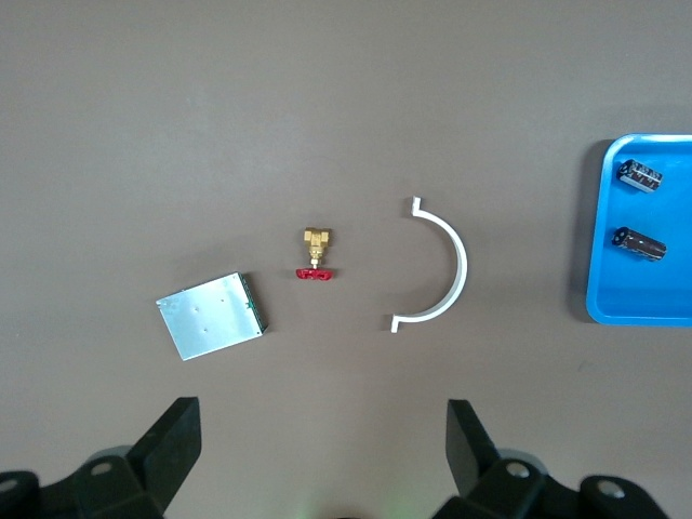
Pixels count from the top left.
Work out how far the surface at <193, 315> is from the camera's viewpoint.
60.3 cm
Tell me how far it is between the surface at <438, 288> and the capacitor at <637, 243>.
27.5 cm
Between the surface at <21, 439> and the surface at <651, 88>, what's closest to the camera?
the surface at <651, 88>
